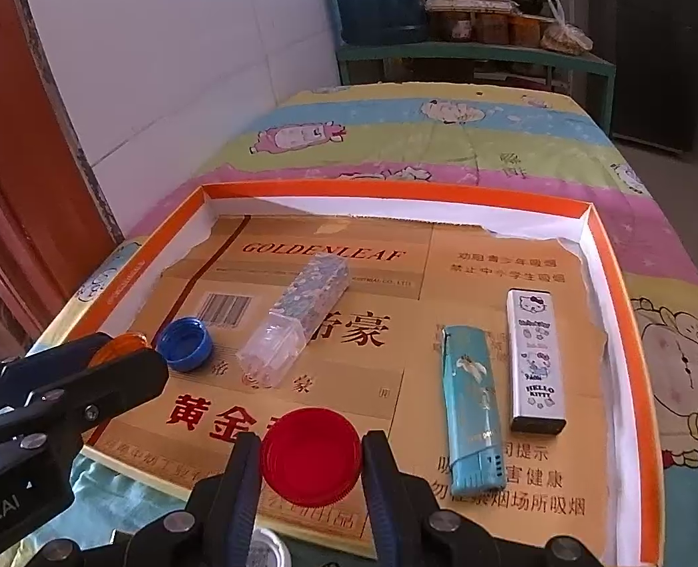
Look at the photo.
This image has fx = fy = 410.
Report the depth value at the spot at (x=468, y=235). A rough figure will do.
0.28 meters

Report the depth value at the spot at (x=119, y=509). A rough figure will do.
0.15 meters

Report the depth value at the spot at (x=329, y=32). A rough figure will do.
0.98 meters

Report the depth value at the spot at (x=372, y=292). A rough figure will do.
0.24 meters

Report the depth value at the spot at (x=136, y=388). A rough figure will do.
0.12 meters

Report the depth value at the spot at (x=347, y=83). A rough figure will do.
1.13 meters

